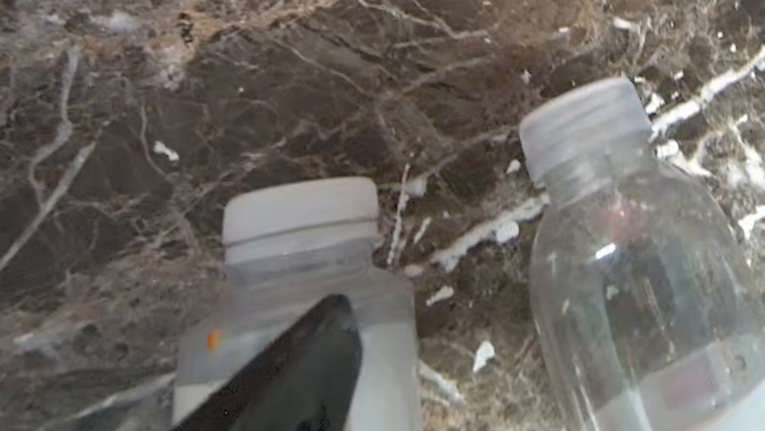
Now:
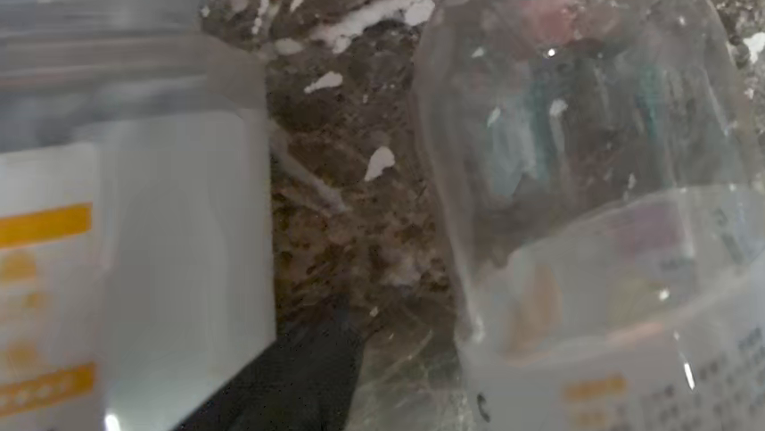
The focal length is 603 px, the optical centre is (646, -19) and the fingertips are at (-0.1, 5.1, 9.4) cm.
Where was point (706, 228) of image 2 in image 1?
[733, 371]
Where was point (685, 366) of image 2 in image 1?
out of view
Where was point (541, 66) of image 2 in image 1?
[609, 264]
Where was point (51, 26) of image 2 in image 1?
[293, 274]
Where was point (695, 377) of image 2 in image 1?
out of view
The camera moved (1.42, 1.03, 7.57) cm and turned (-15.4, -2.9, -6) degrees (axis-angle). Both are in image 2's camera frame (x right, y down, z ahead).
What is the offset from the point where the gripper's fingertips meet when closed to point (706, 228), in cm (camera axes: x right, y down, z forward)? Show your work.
Same point in image 1: (733, 371)
Lens distortion: small, but non-square pixels can throw off triangulation
Depth ~ 10.0 cm
Right of the camera ~ 1.0 cm
Down from the camera ~ 3.8 cm
From the fingertips = (right, down, depth) - fingertips = (1.0, 3.8, 10.0) - (-0.1, 5.1, 9.4) = (1.1, -1.3, 0.6) cm
If I closed now, would that point be between the fingertips? maybe
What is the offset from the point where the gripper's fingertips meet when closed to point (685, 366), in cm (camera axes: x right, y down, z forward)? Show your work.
Same point in image 1: out of view, so can't triangulate
Depth ~ 9.0 cm
Right of the camera ~ 0.6 cm
Down from the camera ~ 5.4 cm
From the fingertips = (right, down, depth) - fingertips = (0.6, 5.4, 9.0) - (-0.1, 5.1, 9.4) = (0.7, 0.3, -0.4) cm
If I closed now, would that point be between the fingertips? yes
